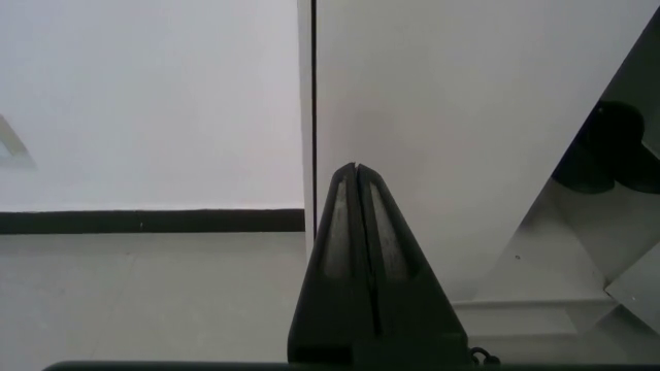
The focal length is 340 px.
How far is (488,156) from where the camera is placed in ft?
0.955

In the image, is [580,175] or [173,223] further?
[173,223]

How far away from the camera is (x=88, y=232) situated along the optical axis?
2.313ft

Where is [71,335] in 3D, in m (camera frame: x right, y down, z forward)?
(-0.437, 0.248, 0.570)

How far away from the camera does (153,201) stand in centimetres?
66.3

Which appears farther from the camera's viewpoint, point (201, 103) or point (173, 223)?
point (173, 223)

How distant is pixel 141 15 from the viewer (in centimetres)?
44.5

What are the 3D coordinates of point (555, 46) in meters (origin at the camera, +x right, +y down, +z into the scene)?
(0.155, -0.098, 0.229)

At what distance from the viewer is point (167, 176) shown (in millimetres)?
624

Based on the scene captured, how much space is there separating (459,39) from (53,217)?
808 mm

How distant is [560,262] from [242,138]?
21.93 inches

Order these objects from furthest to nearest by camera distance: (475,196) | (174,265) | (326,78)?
(174,265), (475,196), (326,78)

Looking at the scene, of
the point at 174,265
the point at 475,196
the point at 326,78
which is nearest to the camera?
the point at 326,78

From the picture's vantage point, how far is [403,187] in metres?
0.308

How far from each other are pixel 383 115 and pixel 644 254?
450 millimetres

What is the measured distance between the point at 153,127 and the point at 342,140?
0.423 meters

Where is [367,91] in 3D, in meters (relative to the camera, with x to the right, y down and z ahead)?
(0.027, -0.070, 0.240)

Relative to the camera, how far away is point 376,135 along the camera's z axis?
0.267 meters

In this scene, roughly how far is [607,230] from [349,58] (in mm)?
519

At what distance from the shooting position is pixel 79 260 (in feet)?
2.197

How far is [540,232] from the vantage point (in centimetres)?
57.8

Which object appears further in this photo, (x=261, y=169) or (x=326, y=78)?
(x=261, y=169)

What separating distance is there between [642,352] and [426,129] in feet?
2.102
